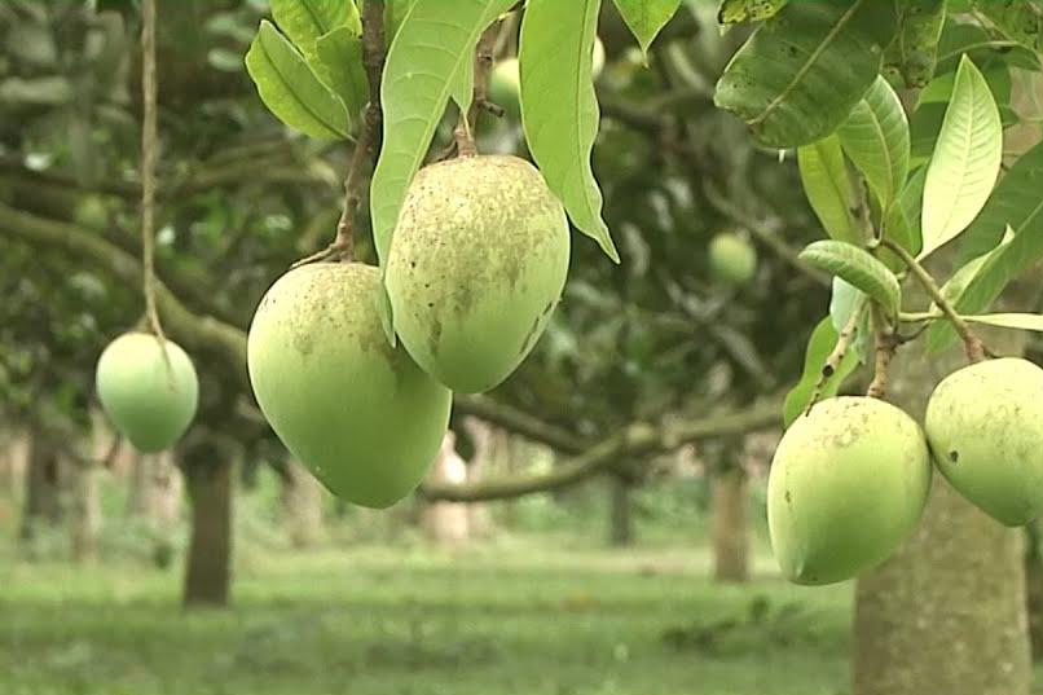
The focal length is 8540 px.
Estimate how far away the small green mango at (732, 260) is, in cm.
1086.6
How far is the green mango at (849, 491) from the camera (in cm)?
373.4
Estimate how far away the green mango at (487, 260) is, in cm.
361.6
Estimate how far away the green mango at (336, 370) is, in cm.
366.6
